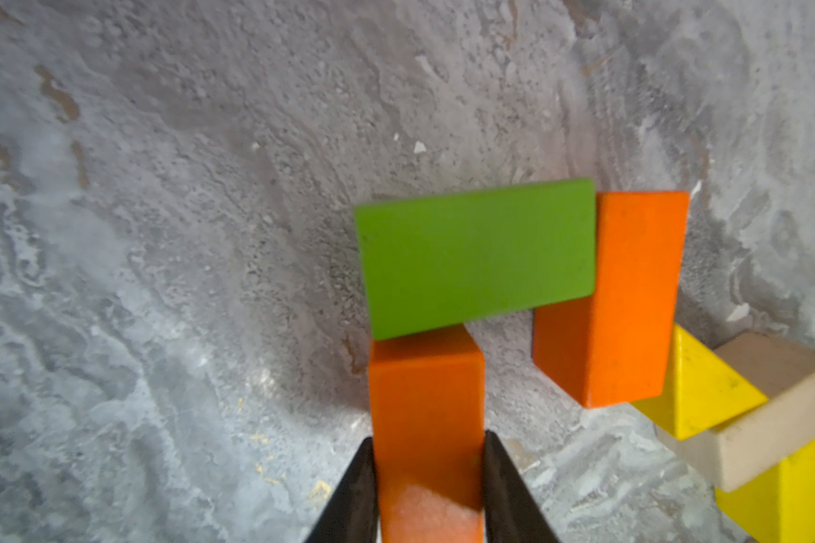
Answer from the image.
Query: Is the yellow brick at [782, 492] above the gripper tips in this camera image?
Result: no
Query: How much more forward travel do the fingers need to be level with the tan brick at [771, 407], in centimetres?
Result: 1.7 centimetres
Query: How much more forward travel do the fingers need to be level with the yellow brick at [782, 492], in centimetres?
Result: 1.3 centimetres
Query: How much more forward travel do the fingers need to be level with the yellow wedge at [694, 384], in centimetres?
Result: 1.3 centimetres
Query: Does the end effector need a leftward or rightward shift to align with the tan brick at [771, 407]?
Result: right
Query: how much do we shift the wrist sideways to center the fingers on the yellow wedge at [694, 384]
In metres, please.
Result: right: 0.087 metres
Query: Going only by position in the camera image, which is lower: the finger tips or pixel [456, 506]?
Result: pixel [456, 506]
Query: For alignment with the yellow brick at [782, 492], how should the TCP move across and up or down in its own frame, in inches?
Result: right: 5.6 inches, then down: 1.8 inches
